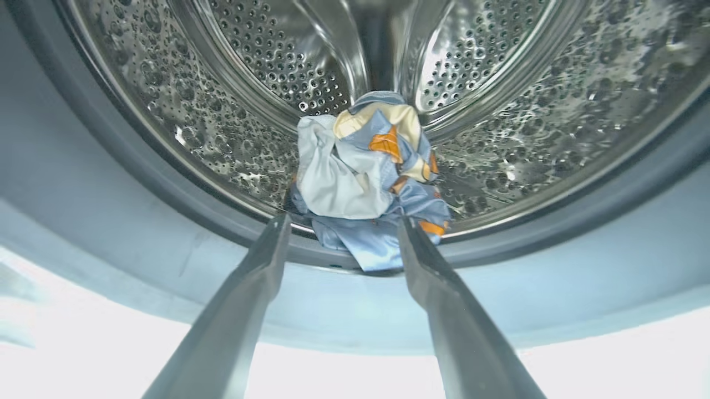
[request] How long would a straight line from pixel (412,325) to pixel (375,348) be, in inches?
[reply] About 1.2 in.
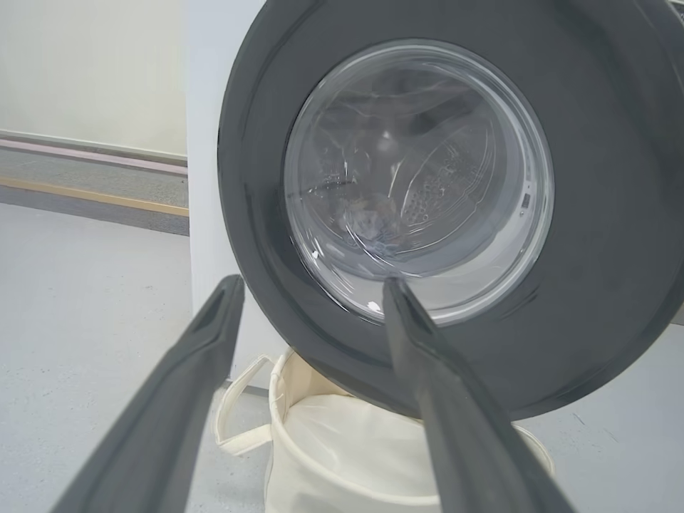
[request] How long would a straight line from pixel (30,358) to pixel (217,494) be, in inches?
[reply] About 18.7 in.
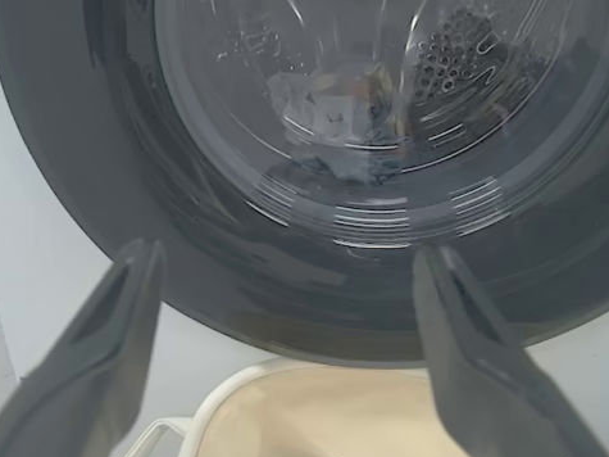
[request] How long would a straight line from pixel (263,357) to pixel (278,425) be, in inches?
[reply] About 2.6 in.
